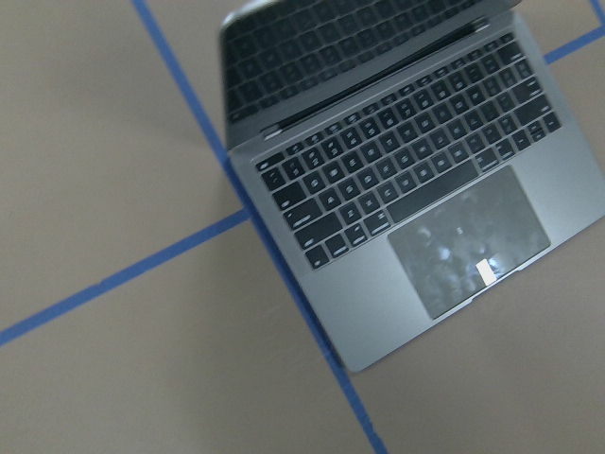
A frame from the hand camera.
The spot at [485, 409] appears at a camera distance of 39.4 cm.
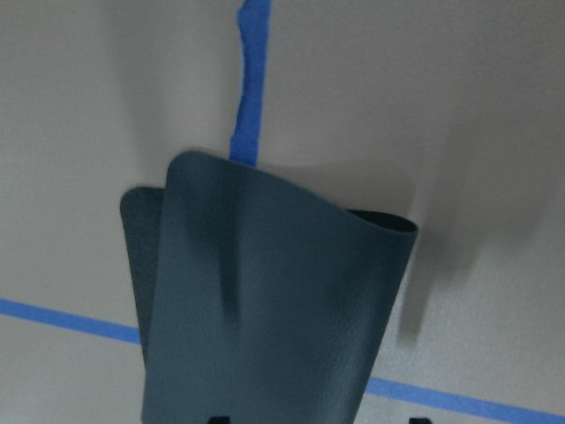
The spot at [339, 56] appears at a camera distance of 12.5 cm.
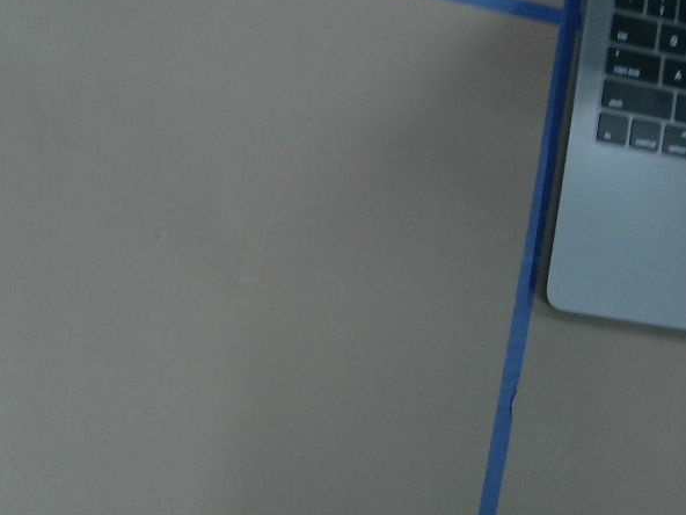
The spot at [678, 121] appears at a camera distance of 29.7 cm.
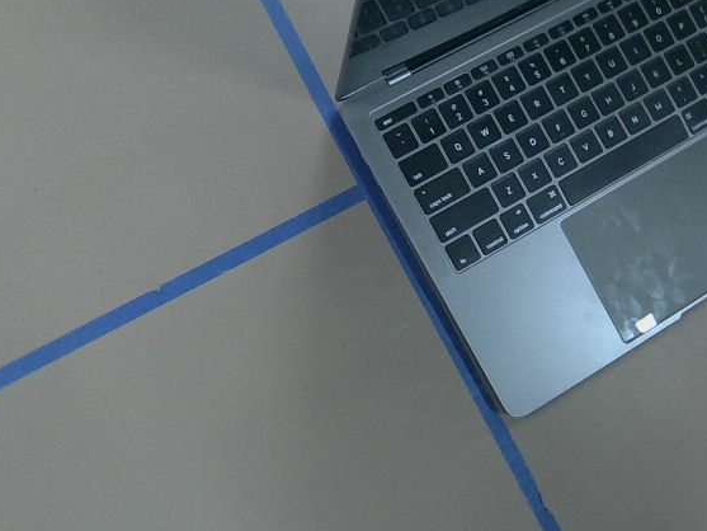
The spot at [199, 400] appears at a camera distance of 32.4 cm.
